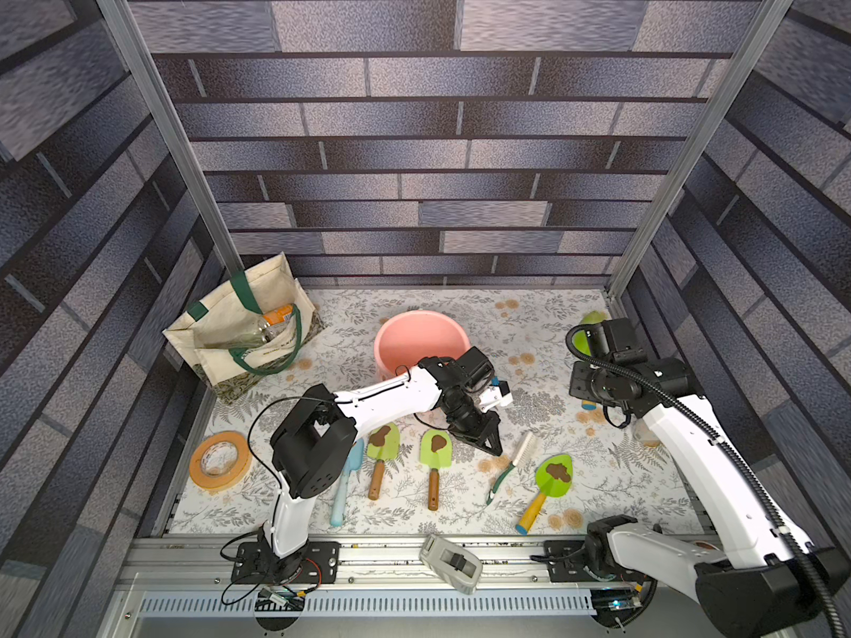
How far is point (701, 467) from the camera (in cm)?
44.3
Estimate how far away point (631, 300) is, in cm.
120.9
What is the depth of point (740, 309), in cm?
79.0
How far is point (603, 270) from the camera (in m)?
1.23
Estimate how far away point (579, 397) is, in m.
0.68
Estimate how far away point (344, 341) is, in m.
1.11
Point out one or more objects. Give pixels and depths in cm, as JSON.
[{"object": "blue trowel with soil", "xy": [342, 487], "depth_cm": 83.8}]
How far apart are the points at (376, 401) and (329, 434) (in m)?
0.09
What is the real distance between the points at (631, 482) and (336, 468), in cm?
69.9
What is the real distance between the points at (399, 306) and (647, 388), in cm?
79.6
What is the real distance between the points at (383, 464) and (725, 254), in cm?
87.6
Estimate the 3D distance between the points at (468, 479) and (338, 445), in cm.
48.7
